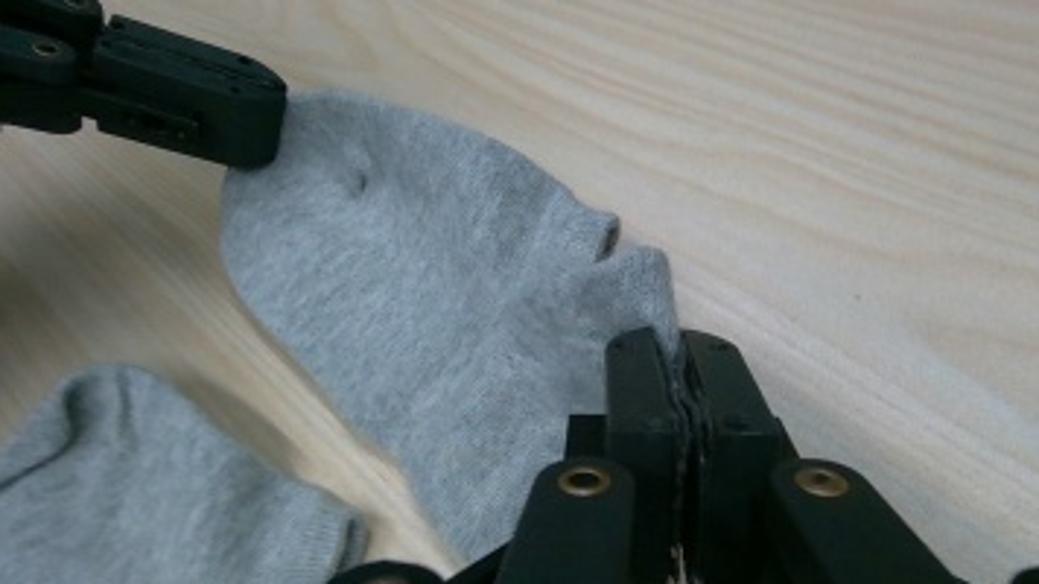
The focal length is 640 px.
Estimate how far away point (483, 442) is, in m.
0.138
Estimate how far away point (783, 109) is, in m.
0.180
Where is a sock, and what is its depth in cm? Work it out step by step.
Pixel: (430, 273)
Endpoints: (331, 399), (533, 165)
Apparent size = sqrt((533 - 331)^2 + (399 - 165)^2) = 309 px
True size: about 8.0 cm
Distance from the camera = focal length * true size / apparent size = 640 * 8.0 / 309 = 16.6 cm
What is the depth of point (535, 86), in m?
0.204
